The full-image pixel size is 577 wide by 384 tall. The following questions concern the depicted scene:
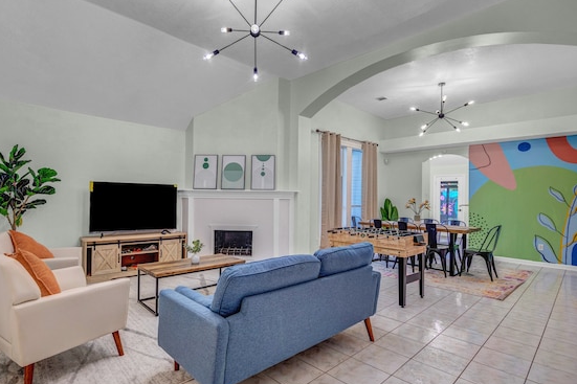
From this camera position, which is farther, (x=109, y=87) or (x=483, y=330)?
(x=109, y=87)

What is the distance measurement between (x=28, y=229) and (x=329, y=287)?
4.46 m

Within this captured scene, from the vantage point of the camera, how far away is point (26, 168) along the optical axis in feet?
13.8

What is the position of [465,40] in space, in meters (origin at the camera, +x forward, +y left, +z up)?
(3.90, -2.12, 1.82)

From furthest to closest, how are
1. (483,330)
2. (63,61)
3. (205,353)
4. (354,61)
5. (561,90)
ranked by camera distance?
(561,90) > (354,61) > (63,61) > (483,330) > (205,353)

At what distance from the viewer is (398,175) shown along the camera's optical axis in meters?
8.57

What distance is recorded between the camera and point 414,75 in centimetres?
568

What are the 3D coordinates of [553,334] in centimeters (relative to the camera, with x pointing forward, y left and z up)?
(316, -261, -141)

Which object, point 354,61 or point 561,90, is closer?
point 354,61

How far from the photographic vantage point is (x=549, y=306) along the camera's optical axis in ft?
13.2

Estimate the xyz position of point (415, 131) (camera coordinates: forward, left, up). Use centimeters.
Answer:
(807, -319, 153)

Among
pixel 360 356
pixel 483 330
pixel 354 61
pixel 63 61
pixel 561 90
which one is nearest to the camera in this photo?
pixel 360 356

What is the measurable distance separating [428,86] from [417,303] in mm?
4202

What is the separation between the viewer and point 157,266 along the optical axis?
3625 millimetres

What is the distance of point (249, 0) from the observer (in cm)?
348

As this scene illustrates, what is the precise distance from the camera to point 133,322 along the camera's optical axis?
10.1 ft

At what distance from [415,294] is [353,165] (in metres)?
4.00

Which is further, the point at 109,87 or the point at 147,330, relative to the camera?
the point at 109,87

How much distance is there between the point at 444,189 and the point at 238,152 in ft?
19.1

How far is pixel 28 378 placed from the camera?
1882mm

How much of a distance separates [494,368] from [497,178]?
18.3ft

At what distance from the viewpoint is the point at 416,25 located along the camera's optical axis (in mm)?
4023

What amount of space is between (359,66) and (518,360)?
4057mm
